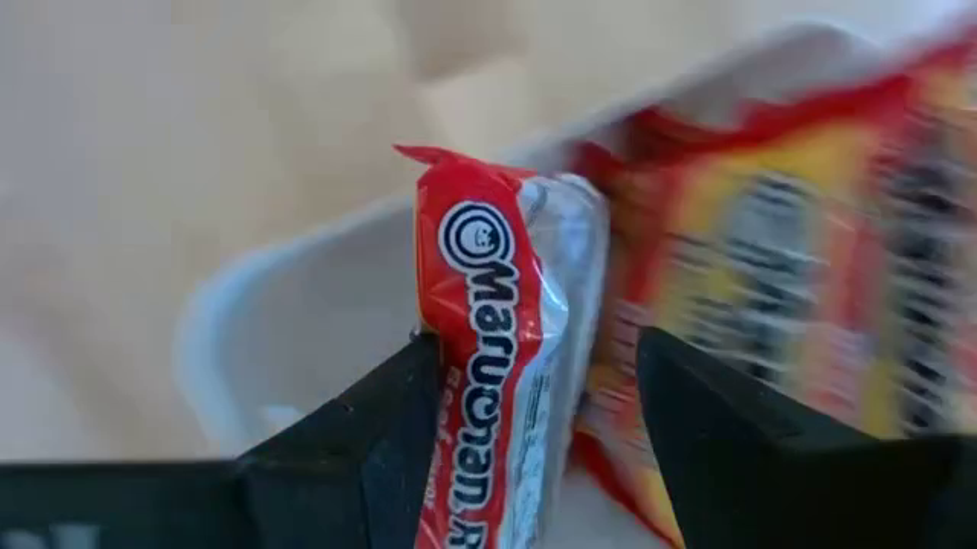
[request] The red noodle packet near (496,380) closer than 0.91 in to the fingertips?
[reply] Yes.
